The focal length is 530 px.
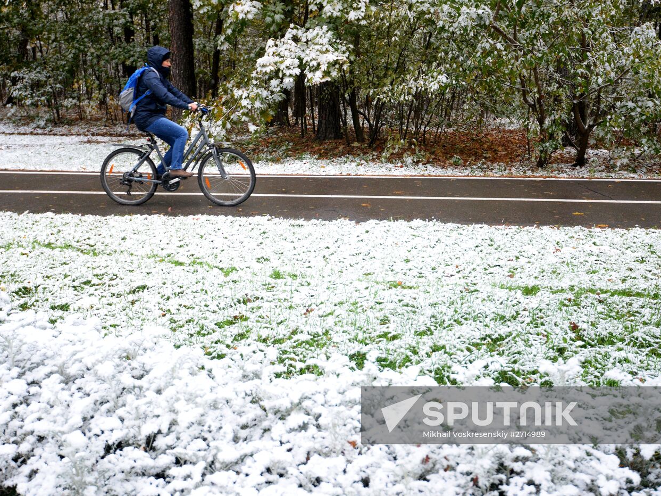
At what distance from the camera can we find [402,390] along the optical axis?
309cm

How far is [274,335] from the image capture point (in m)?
3.80

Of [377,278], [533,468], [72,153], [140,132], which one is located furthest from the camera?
[140,132]

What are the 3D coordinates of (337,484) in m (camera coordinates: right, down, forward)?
(0.03, 1.12, 2.49)

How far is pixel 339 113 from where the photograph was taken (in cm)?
1575

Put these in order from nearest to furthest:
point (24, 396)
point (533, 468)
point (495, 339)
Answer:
point (533, 468) → point (24, 396) → point (495, 339)

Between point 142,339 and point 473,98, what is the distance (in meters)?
12.5

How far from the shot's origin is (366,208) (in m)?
8.40

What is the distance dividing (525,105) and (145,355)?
42.1 feet

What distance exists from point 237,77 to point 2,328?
10.9m

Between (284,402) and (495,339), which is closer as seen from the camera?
(284,402)

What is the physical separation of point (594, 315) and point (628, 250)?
228cm

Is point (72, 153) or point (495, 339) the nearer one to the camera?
point (495, 339)

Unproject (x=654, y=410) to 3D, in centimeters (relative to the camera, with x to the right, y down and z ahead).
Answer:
(180, 90, 290)

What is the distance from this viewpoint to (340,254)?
5722 millimetres

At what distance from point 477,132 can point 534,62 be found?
4677 mm

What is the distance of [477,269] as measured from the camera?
523 centimetres

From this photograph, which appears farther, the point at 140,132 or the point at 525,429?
the point at 140,132

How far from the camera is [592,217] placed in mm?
7966

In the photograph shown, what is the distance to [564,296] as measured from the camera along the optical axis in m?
4.49

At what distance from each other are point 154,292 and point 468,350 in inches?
105

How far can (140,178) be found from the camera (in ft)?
27.4

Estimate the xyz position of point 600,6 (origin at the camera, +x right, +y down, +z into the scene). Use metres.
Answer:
(5.64, -5.06, 10.97)
